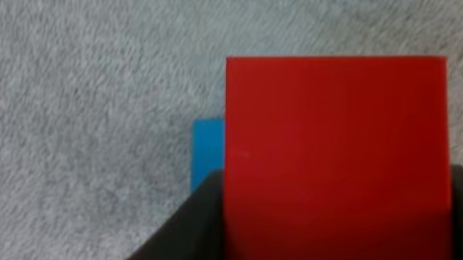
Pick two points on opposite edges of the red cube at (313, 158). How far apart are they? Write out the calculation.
Physical span ≈ 3.8 cm
Endpoints: (226, 158), (448, 158)
Apparent span = 448 − 226 = 222 px
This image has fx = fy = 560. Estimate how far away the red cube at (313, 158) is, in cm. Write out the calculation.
Depth = focal length × physical span ÷ apparent span = 560 × 3.8 ÷ 222 = 9.6 cm
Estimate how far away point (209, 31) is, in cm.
24.0
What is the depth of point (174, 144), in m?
0.23
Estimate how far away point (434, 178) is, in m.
0.10
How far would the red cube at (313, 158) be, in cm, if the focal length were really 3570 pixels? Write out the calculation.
Depth = focal length × physical span ÷ apparent span = 3570 × 3.8 ÷ 222 = 61.1 cm
